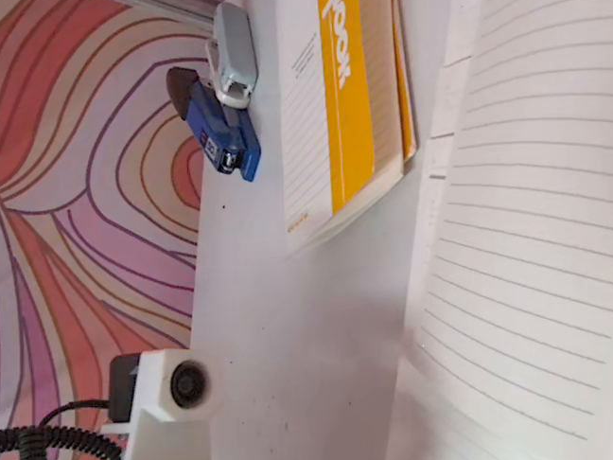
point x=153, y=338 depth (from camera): 82.5 cm
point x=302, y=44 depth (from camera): 48.3 cm
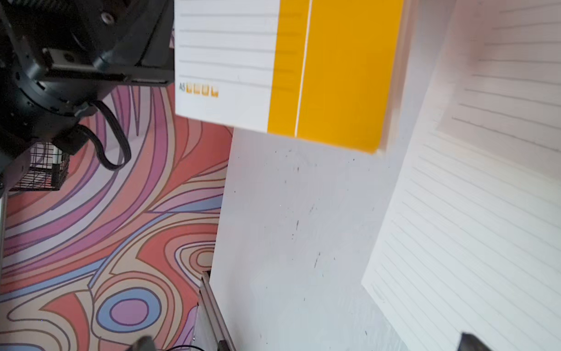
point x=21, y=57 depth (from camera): 19.6 cm
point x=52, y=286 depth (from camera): 63.2 cm
